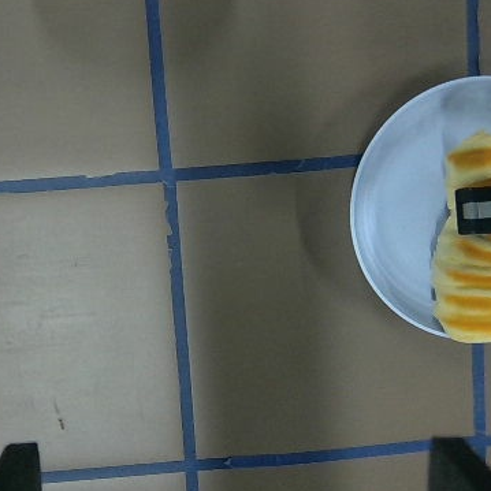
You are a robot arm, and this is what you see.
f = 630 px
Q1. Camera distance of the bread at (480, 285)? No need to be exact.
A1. Around 453 mm.

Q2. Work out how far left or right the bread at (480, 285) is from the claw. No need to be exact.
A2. Right 199 mm.

